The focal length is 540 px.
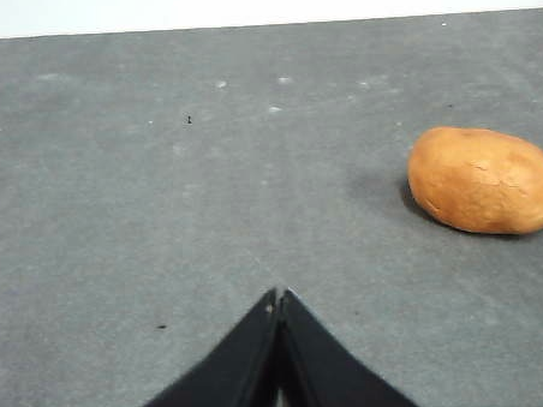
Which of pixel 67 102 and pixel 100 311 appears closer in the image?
pixel 100 311

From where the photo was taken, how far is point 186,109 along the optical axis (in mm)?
494

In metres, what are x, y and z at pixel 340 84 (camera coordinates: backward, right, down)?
(-0.530, 0.067, -0.116)

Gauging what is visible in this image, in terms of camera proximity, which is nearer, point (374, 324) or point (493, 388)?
point (493, 388)

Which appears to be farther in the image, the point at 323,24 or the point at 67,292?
the point at 323,24

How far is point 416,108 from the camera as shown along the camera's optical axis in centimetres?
48.0

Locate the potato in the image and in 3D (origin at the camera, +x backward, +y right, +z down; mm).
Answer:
(487, 180), at (-304, 120, -13)

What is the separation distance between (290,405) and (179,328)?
0.177 meters

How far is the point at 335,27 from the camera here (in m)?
0.681

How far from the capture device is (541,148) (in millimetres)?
417

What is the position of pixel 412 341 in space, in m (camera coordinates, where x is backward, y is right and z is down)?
(-0.264, 0.068, 0.067)

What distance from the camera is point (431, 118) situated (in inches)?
18.23

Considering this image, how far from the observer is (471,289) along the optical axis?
0.292m

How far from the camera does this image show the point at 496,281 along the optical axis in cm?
29.7

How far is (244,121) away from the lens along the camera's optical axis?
0.471 meters

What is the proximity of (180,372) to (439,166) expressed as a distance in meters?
0.185

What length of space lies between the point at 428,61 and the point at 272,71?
165mm

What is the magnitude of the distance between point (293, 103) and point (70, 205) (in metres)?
0.223
